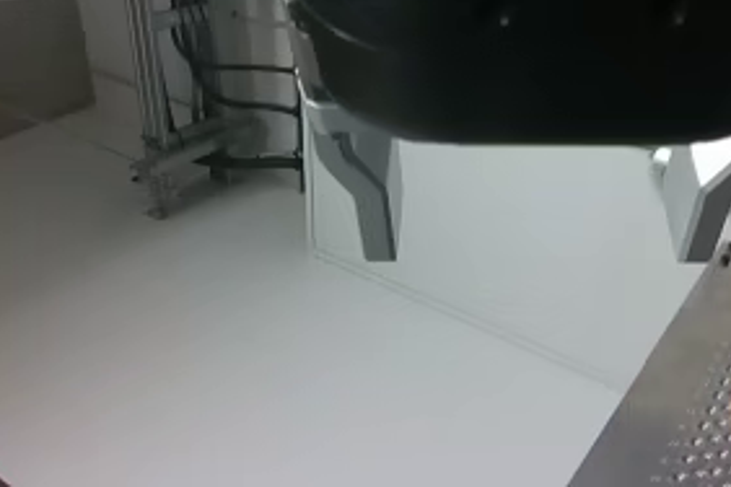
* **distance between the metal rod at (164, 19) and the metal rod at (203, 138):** 33 centimeters.
